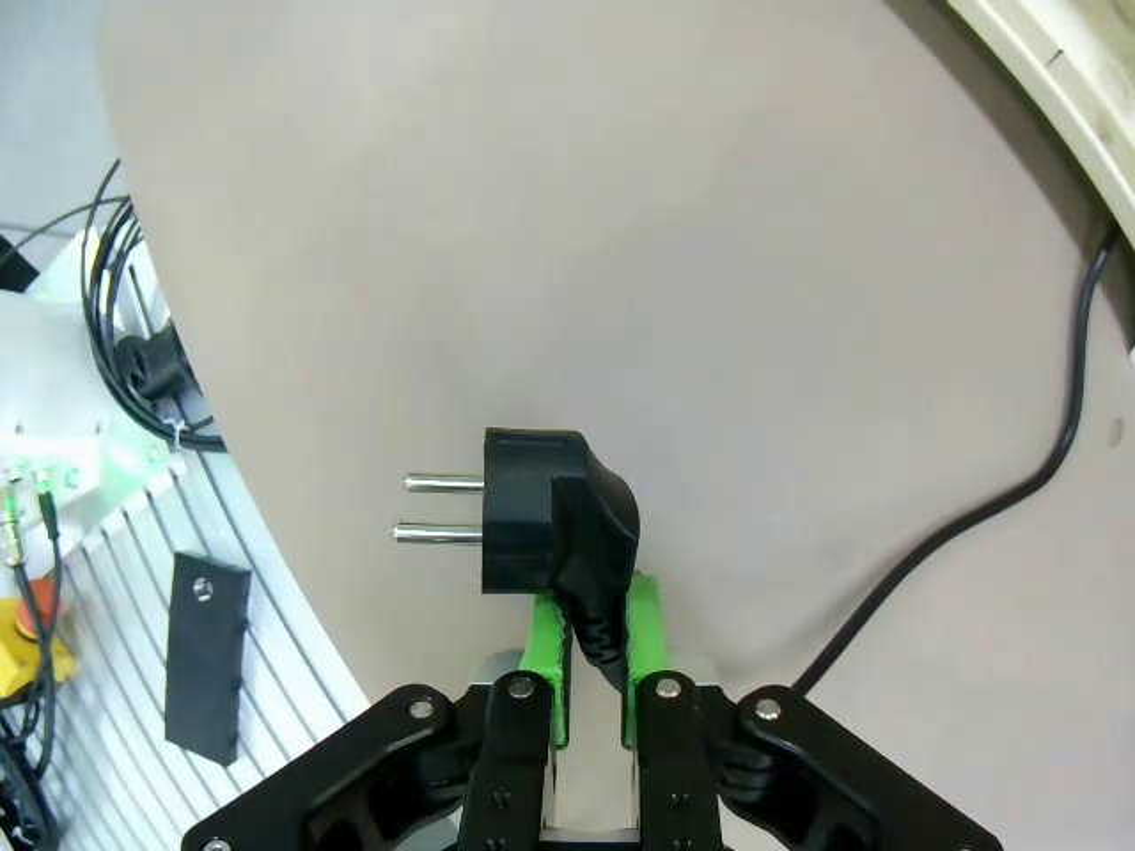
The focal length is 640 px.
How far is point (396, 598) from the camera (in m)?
0.247
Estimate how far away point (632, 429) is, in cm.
24.7
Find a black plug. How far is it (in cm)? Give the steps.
Position in the image: (557, 530)
Endpoints: (507, 592), (596, 460)
Apparent size = √((596 − 507)² + (592 − 460)²) = 159 px
Physical size ≈ 3.2 cm
Depth = focal length × physical size / apparent size = 640 × 3.2 / 159 = 12.9 cm
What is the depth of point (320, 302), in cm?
25.9
